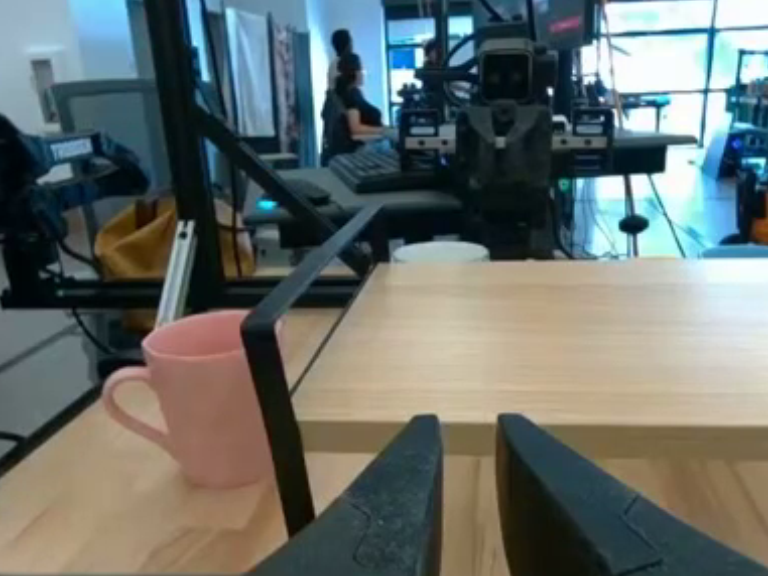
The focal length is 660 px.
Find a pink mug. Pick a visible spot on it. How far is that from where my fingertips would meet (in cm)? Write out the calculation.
Where the fingertips would meet: pixel (480, 437), depth ≈ 10.9 cm
Pink mug: pixel (212, 440), depth ≈ 41.4 cm
Ahead = object depth - fingertip depth = 41.4 - 10.9 = 30.5 cm
Right of the fingertips ≈ -13.9 cm
Down from the fingertips ≈ 5.4 cm
Total distance = √(ahead² + right² + down²) = √(30.5² + (-13.9)² + 5.4²) = 34.0 cm
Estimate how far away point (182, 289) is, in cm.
72.7
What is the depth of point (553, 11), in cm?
105.7
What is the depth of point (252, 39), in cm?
457.5
